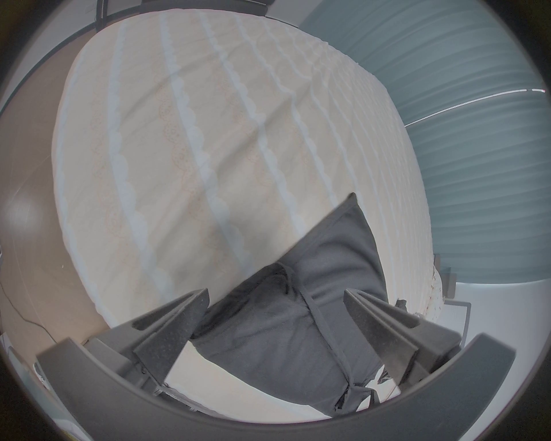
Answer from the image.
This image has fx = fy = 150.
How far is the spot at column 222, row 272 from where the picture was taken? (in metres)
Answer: 0.132 metres
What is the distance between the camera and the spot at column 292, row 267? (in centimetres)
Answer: 16.5 centimetres
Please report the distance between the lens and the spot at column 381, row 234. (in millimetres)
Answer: 292 millimetres
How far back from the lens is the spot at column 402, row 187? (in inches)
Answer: 16.4 inches
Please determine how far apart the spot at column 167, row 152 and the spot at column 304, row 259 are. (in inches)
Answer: 7.2 inches
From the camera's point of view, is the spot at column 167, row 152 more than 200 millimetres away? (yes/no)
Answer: no
